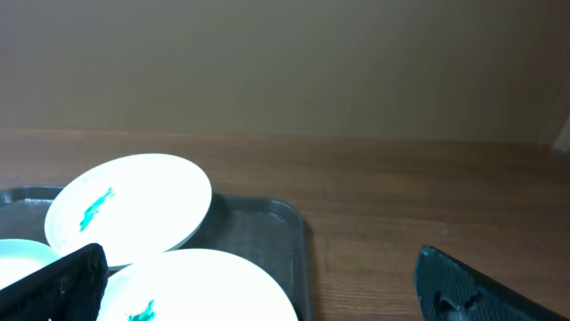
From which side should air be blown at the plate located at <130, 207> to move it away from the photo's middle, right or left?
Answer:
Right
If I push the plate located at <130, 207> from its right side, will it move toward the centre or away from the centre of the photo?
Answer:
Away from the centre
